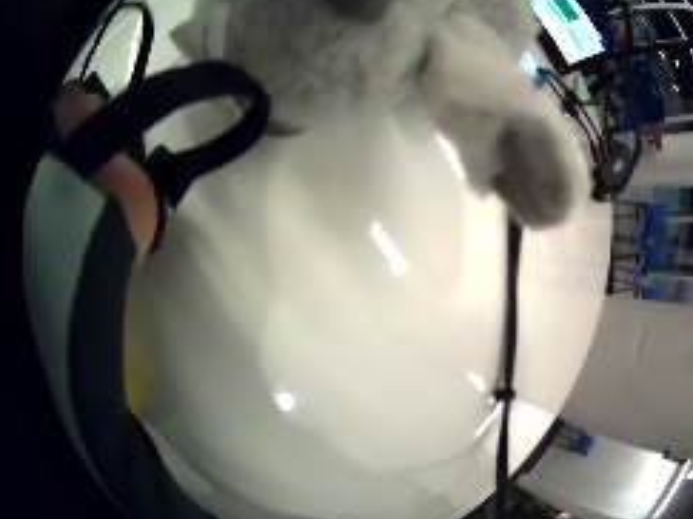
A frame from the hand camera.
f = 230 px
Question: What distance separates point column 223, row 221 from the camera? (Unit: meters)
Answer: approximately 0.072 m

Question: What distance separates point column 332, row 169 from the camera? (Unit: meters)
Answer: approximately 0.082 m

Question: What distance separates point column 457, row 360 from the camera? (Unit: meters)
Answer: approximately 0.104 m

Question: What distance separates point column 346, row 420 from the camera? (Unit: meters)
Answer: approximately 0.086 m

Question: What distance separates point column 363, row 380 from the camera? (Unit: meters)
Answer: approximately 0.088 m

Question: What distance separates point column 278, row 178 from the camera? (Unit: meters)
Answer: approximately 0.077 m

